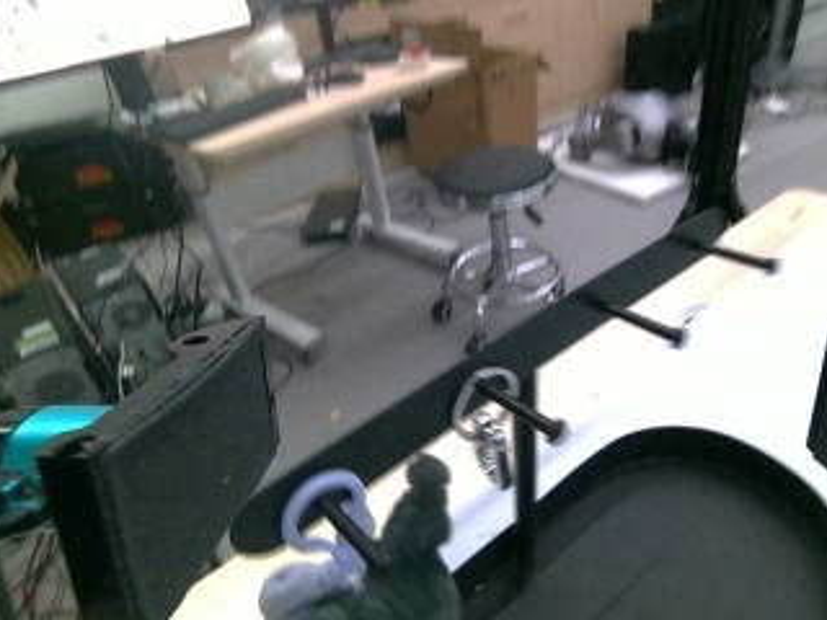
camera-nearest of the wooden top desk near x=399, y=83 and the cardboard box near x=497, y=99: The wooden top desk.
